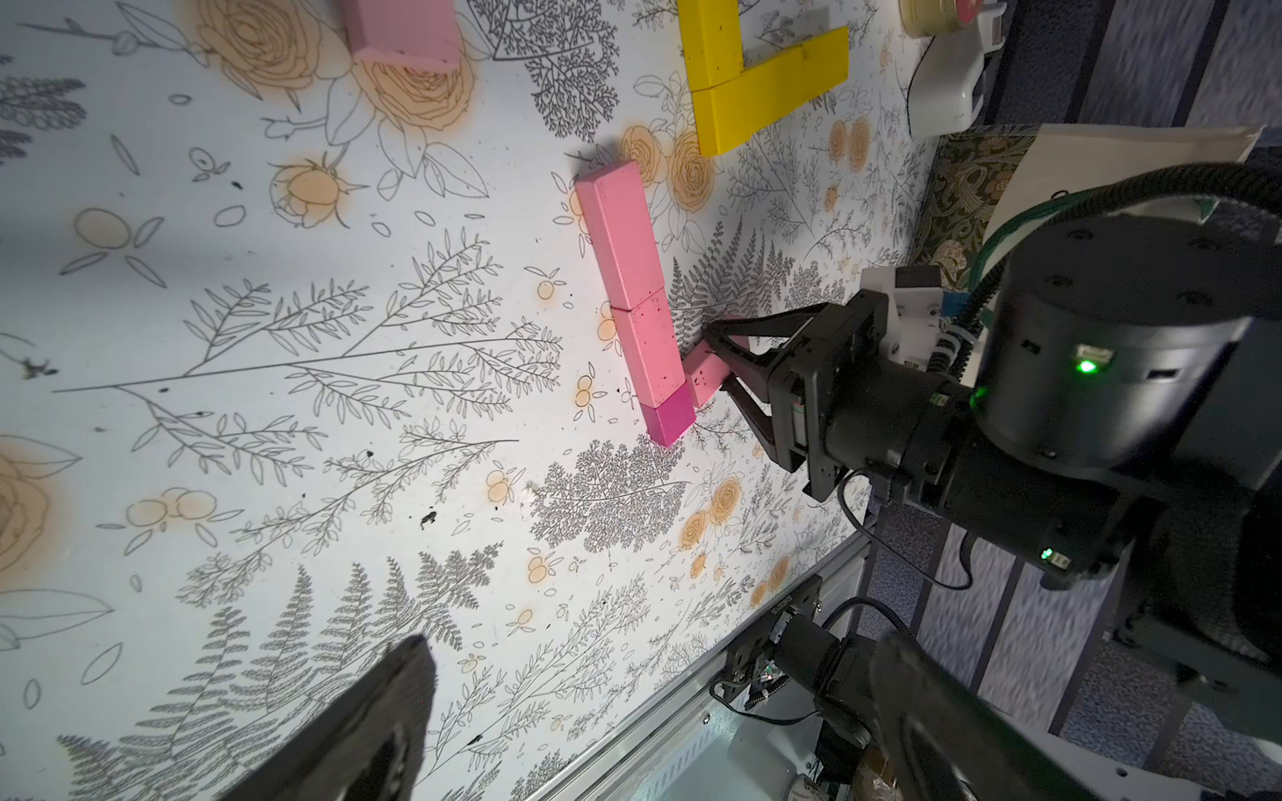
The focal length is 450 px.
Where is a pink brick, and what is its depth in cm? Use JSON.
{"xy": [648, 338], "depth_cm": 24.3}
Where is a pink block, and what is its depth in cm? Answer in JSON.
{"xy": [611, 193], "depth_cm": 20.3}
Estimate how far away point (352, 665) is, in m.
0.191
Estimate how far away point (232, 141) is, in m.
0.127
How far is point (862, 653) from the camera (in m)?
0.481
